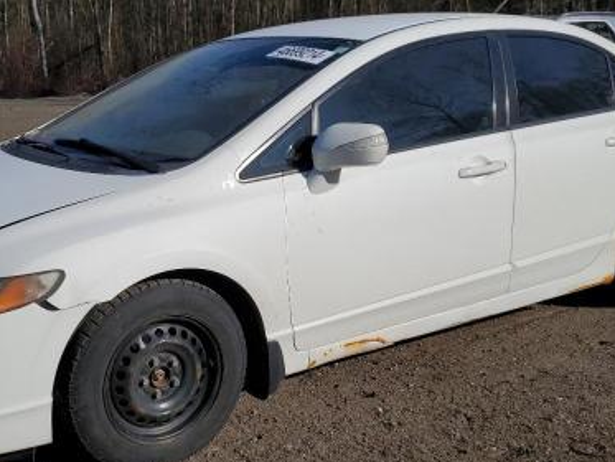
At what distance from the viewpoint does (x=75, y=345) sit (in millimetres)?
3156

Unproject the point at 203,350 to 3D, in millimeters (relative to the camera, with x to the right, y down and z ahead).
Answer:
(-407, 468, 3535)

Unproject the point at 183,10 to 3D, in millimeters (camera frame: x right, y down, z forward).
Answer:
(-5757, -10211, 42456)

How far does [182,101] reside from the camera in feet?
13.7

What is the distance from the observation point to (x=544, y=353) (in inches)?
183

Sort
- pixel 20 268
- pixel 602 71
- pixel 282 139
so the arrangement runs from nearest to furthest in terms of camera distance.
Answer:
pixel 20 268
pixel 282 139
pixel 602 71

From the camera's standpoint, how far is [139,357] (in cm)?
333

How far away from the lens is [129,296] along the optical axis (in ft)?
10.7

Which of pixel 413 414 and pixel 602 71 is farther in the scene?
pixel 602 71

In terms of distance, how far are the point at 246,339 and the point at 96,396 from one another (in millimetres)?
738

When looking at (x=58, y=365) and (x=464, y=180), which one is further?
(x=464, y=180)

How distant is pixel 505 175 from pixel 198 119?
146 centimetres

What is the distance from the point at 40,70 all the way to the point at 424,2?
15.9 meters

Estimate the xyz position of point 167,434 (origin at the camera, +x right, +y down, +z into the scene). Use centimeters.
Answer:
(-54, 78, 346)

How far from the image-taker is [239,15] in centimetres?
4113

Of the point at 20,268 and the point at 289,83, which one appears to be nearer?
the point at 20,268

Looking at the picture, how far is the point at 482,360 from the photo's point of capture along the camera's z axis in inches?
179

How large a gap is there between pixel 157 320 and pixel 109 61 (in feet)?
120

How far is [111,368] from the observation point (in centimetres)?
326

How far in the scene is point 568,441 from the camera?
12.2ft

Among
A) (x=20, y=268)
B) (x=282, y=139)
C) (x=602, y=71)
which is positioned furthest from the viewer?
(x=602, y=71)

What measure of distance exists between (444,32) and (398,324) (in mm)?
1399

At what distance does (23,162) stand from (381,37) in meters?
1.70
